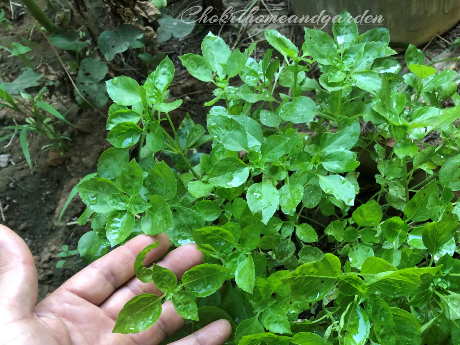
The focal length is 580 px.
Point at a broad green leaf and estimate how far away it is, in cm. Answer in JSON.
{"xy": [313, 278], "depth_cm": 35.7}
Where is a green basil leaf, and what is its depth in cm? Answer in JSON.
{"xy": [355, 331], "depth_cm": 35.6}
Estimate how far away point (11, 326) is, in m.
0.428
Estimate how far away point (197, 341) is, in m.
0.454
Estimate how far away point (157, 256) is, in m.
0.464
